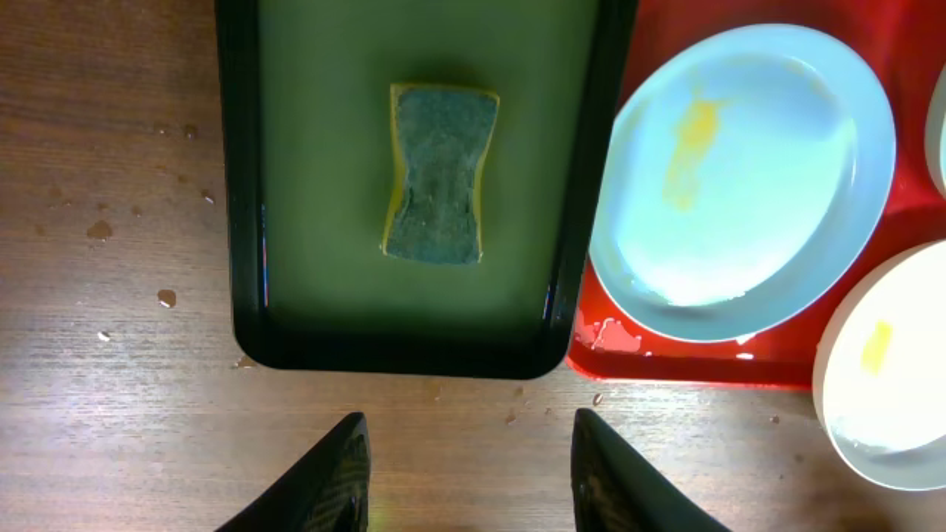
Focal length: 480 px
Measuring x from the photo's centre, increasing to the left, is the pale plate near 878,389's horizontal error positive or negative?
negative
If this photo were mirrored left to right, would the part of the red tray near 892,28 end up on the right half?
no
